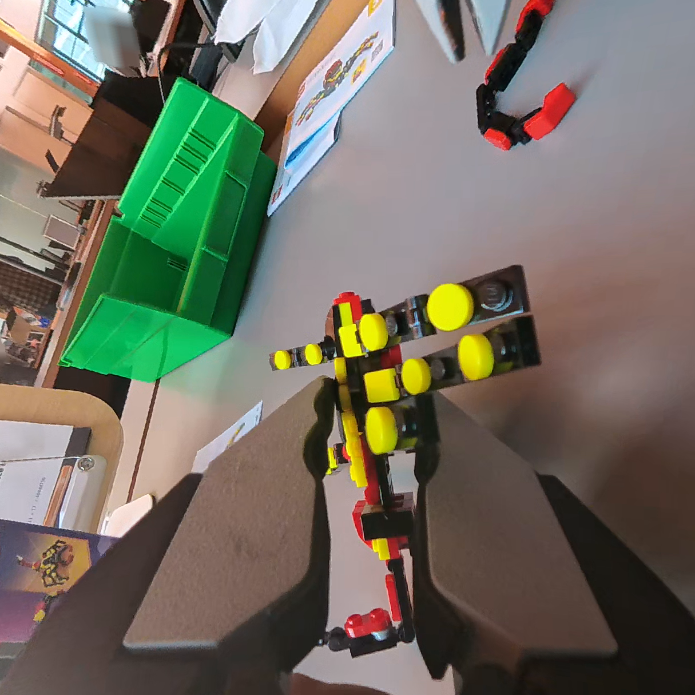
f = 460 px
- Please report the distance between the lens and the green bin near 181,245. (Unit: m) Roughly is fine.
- 0.66m
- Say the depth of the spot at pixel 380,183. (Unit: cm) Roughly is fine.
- 30cm
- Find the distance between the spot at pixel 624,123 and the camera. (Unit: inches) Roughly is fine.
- 7in
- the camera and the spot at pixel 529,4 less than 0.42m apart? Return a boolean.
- True
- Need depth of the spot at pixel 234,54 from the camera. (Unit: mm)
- 757mm
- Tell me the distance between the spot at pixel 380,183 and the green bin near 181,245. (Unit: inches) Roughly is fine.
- 17in
